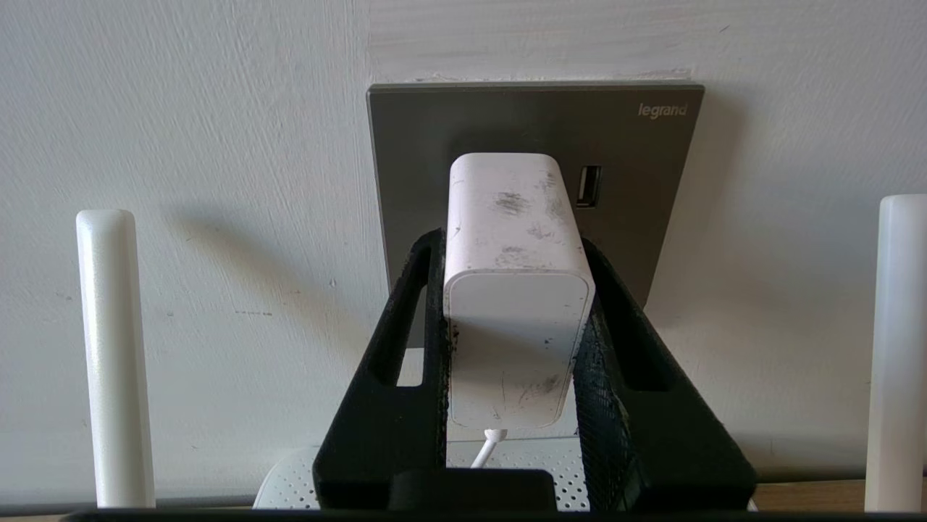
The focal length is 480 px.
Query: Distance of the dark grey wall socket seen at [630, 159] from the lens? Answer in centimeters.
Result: 13.0 cm
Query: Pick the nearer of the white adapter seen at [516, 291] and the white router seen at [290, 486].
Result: the white adapter
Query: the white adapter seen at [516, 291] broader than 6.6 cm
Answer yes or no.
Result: no
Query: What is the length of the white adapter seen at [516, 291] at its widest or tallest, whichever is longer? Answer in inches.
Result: 2.8 in
